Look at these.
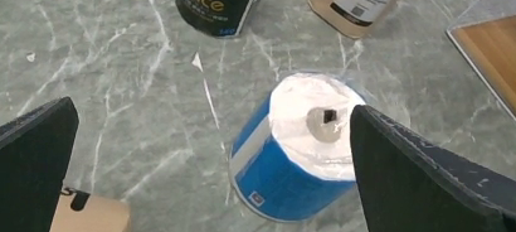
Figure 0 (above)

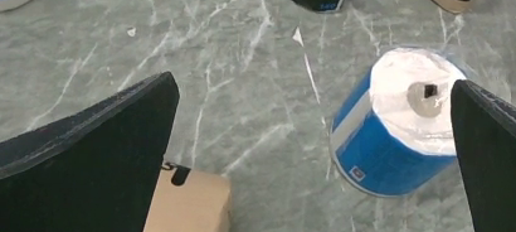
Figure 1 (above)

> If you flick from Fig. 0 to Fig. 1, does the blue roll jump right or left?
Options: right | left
right
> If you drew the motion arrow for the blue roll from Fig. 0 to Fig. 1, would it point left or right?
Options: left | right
right
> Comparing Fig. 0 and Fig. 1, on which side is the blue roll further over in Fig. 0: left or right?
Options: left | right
left
